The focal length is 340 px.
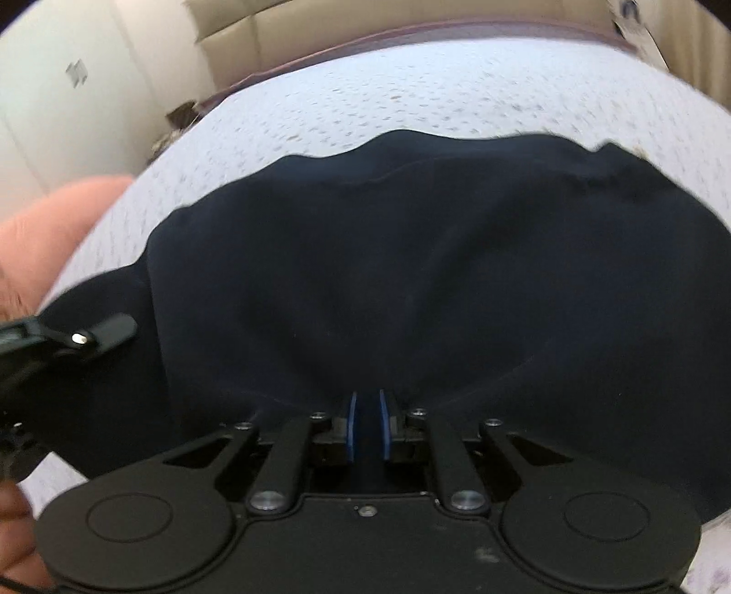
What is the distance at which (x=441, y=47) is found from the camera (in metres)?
0.997

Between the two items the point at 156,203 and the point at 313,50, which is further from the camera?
the point at 313,50

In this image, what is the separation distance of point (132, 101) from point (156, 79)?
0.740 ft

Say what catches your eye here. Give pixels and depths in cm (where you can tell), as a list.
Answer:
- dark navy garment (434,283)
- bed (411,101): 54.9 cm

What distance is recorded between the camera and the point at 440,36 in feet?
3.410

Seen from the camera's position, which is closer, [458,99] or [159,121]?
[458,99]

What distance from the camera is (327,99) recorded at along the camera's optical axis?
0.696 m

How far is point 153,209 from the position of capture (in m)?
0.545

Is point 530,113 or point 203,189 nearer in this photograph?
point 530,113

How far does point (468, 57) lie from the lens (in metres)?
0.787

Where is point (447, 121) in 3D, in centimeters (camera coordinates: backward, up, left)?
(-44.2, 29.5, -11.4)

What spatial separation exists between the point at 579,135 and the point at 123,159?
1.885 metres

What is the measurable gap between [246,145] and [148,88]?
160.6 centimetres

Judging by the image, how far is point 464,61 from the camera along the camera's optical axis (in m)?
0.747

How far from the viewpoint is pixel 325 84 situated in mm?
852

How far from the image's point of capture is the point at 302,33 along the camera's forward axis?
107.3 centimetres

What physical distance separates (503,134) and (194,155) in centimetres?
73.2

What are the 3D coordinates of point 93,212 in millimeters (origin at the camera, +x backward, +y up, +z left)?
(-745, 323, 861)
